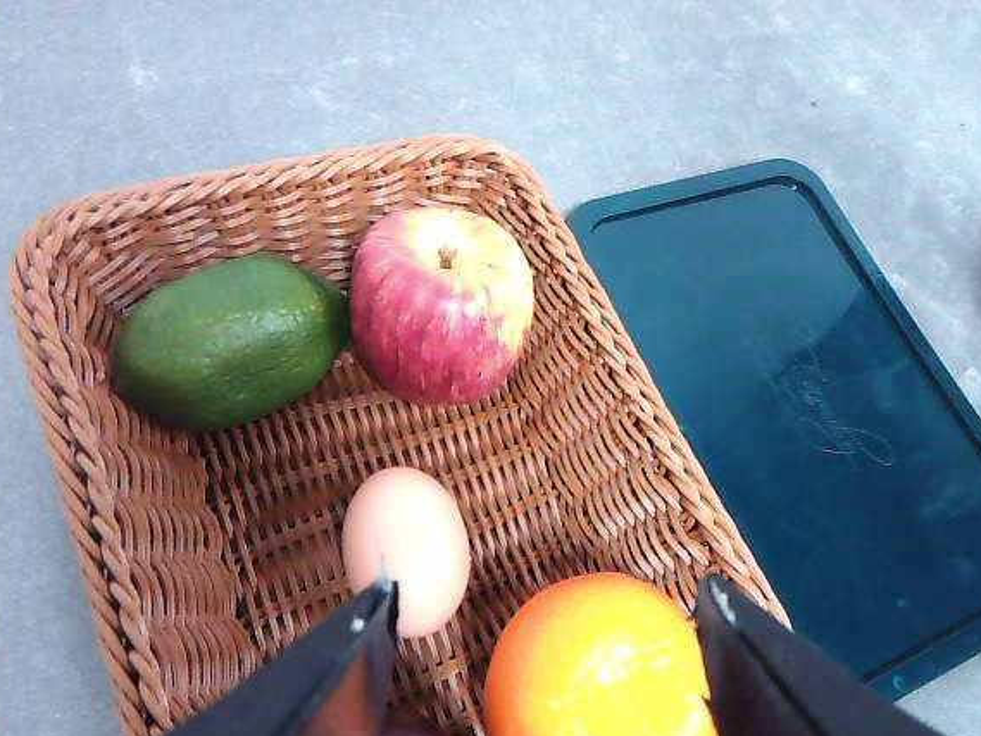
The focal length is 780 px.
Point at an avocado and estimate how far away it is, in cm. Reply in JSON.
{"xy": [228, 338], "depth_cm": 27.1}
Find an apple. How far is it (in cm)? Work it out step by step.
Pixel: (442, 305)
Edges: (442, 205), (442, 402)
Size in pixels = 402 - 205 = 197 px
Actual size ~ 7.6 cm
Depth = focal length * actual size / size in pixels = 780 * 7.6 / 197 = 30.1 cm
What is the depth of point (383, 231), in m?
0.29
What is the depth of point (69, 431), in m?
0.24
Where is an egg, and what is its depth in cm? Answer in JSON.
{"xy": [407, 545], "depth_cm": 26.4}
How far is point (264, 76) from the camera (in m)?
0.41
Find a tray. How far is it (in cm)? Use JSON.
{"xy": [826, 433], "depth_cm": 38.3}
